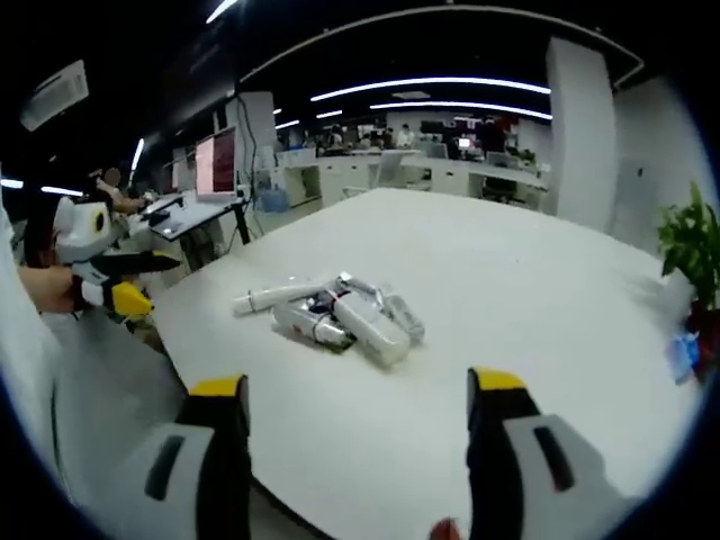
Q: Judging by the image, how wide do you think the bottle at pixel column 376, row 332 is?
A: 1.7 in.
